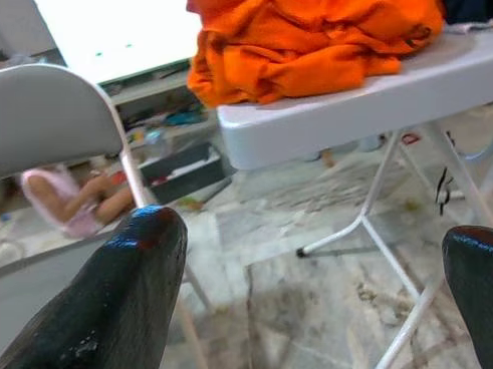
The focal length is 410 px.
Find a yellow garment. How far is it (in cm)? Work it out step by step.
Position in the image: (289, 32)
Opposite edges: (199, 37), (435, 37)
Size in the image = 435 - 199 = 236 px
Actual size ≈ 21.0 cm
Distance = focal length · actual size / size in the image = 410 · 21.0 / 236 = 36.5 cm
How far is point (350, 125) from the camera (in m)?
0.353
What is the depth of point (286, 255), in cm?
130.4
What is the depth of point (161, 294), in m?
0.082
